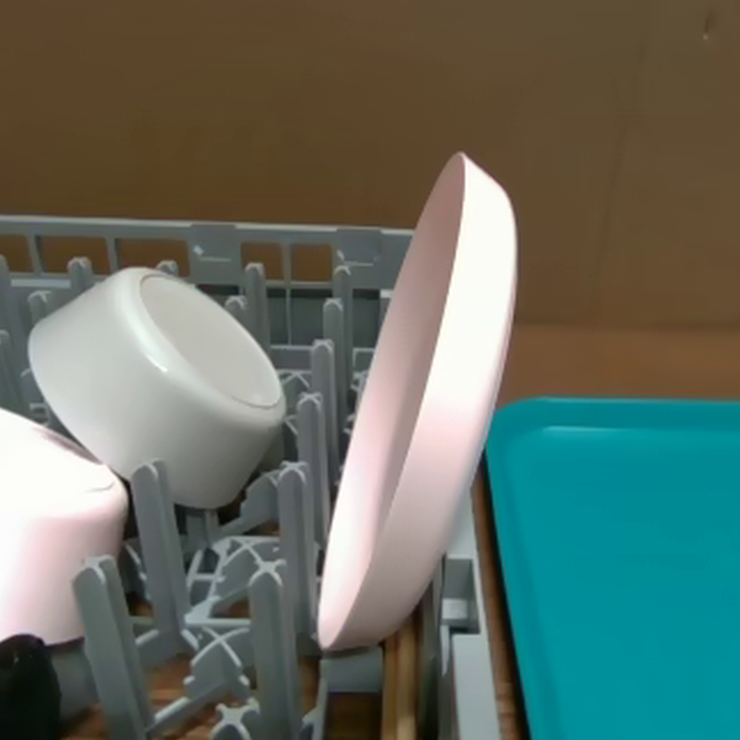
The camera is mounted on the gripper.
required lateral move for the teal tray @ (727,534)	right
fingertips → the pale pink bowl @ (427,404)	108 mm
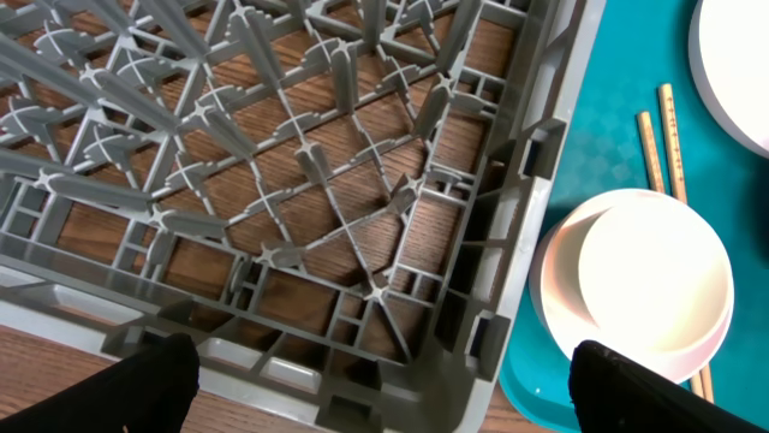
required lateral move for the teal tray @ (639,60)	right
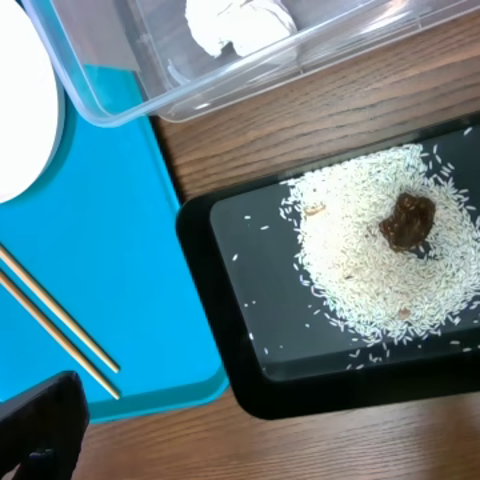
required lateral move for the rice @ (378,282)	right
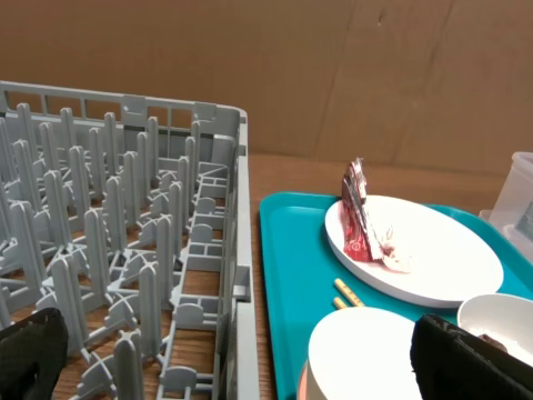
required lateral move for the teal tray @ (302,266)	right
